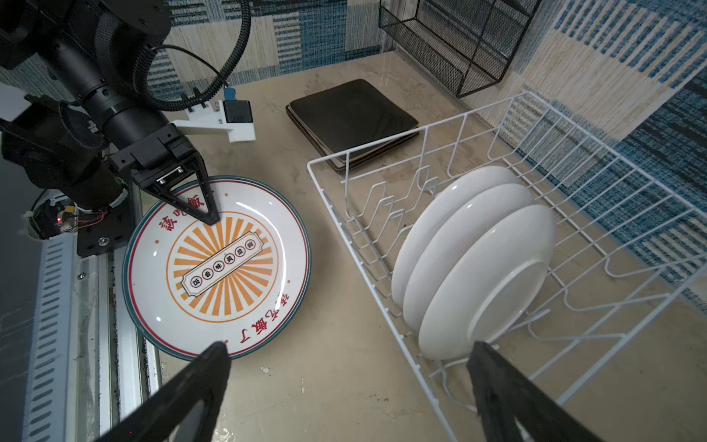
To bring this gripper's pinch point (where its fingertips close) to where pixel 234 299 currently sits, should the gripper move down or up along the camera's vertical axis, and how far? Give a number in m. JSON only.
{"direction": "down", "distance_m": 0.041}

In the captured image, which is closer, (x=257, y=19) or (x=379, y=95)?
(x=379, y=95)

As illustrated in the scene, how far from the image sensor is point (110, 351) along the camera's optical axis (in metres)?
0.304

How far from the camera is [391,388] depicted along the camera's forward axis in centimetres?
30.3

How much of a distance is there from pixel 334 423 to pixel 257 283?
0.571 ft

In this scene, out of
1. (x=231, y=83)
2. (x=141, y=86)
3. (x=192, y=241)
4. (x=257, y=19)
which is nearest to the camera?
(x=141, y=86)

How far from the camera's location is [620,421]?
0.299m

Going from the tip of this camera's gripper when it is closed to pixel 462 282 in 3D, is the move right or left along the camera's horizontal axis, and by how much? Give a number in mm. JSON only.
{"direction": "right", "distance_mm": 99}

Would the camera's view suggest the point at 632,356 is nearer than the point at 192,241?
No

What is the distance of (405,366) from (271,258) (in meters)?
0.213

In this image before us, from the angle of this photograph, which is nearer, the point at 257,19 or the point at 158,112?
the point at 158,112

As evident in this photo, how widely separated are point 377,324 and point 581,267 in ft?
1.163

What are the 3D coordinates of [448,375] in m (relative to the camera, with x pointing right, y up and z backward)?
(0.125, -0.187, -0.314)

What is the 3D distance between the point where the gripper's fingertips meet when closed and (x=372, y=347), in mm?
256

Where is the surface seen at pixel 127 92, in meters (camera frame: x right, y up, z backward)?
(-0.217, 0.115, -0.242)

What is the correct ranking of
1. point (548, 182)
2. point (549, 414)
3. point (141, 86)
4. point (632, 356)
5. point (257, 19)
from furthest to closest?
point (257, 19), point (548, 182), point (632, 356), point (141, 86), point (549, 414)

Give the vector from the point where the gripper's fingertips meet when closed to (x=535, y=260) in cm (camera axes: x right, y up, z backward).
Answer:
(17.6, 1.3, -13.9)

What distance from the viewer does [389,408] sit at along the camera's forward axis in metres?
0.292

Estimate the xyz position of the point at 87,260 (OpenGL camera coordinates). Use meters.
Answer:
(-0.380, -0.058, -0.358)

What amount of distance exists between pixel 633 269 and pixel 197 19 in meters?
0.963

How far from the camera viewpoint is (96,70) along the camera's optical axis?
0.763 ft

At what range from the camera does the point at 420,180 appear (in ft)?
1.587

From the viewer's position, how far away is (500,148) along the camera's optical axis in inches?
21.83

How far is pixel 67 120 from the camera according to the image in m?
0.289

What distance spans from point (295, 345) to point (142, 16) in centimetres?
35.1

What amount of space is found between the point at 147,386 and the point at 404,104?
26.32 inches

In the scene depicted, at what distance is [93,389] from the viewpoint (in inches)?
11.12
